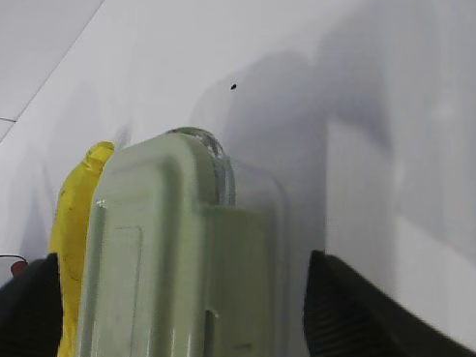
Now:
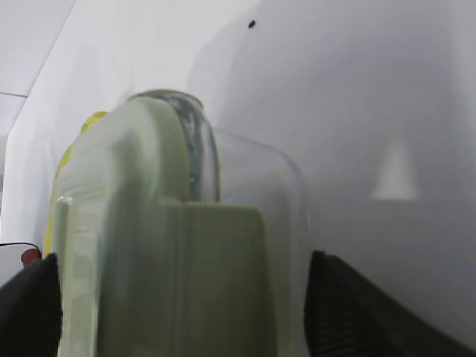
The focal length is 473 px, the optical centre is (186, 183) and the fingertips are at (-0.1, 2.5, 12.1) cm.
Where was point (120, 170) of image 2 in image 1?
[162, 182]
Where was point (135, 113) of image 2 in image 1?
[173, 143]
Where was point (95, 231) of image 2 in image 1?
[135, 227]
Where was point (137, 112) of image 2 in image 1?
[175, 143]
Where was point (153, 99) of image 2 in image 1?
[185, 134]
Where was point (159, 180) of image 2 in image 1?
[195, 189]
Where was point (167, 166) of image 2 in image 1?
[201, 181]
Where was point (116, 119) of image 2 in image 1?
[153, 147]
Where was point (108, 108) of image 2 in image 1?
[110, 139]
